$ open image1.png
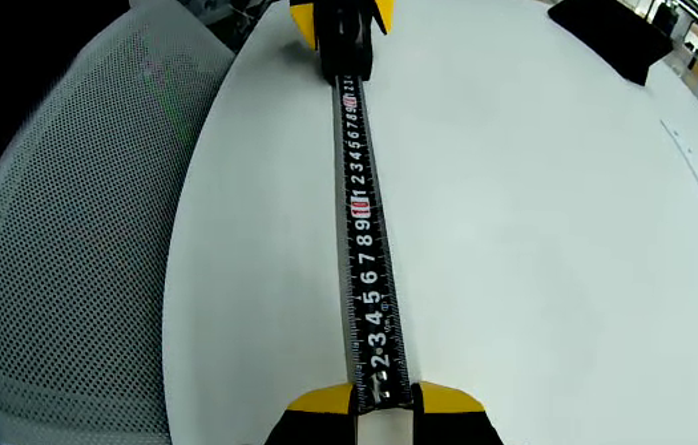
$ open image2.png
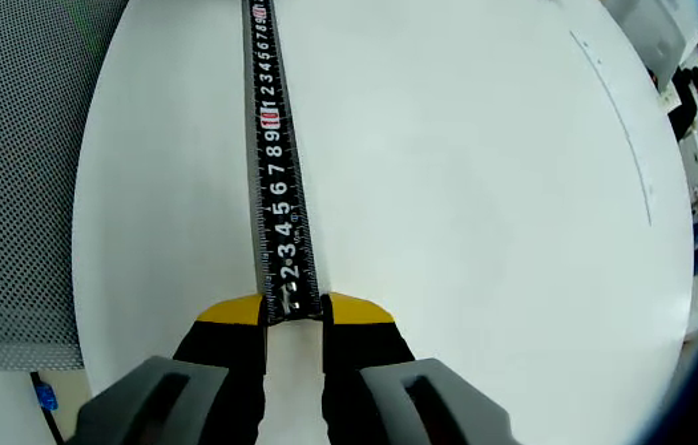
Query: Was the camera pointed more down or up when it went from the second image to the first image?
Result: up
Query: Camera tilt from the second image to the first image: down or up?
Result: up
